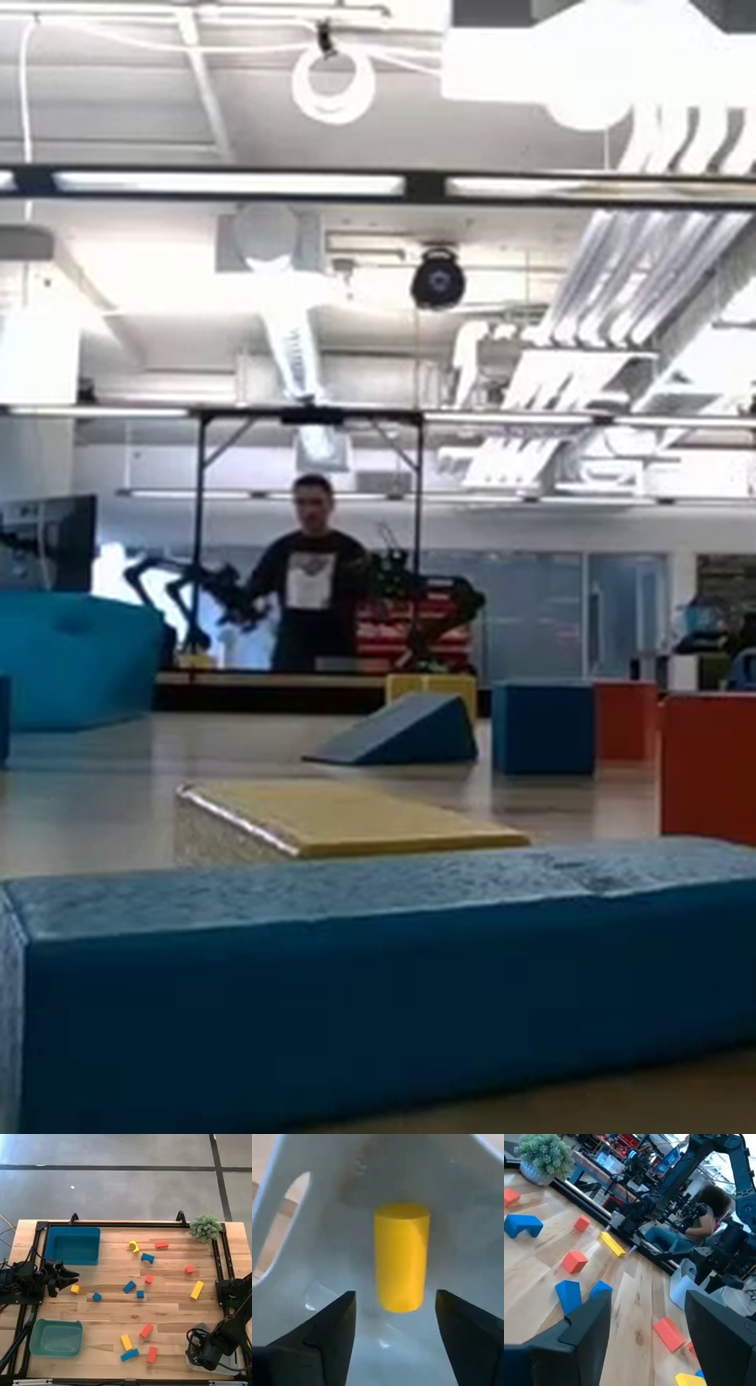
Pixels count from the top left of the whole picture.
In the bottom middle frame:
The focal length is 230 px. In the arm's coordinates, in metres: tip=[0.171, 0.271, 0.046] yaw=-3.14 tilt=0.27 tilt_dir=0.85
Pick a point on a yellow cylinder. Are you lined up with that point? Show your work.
Yellow cylinder: pixel (401, 1256)
Spot straight below the gripper: (403, 1271)
Error right in the picture: about -0.002 m
Error up in the picture: about 0.009 m
Picture right, in the arm's axes = (cos(yaw), sin(yaw)) = (cos(-3.14), sin(-3.14)) = (-1.000, -0.002)
Picture up, in the arm's axes = (-sin(yaw), cos(yaw)) = (0.002, -1.000)
Move = error right * picture right + error up * picture up = -0.002 * (-1.000, -0.002) + 0.009 * (0.002, -1.000) = (0.002, -0.009) m
Goal = tip + move = (0.171, 0.271) + (0.002, -0.009) = (0.173, 0.262) m
Distance to move = sqrt(0.002^2 + (-0.009)^2) = 0.009 m
Lined up (within 0.02 m)? 0.009 < 0.02, so yes
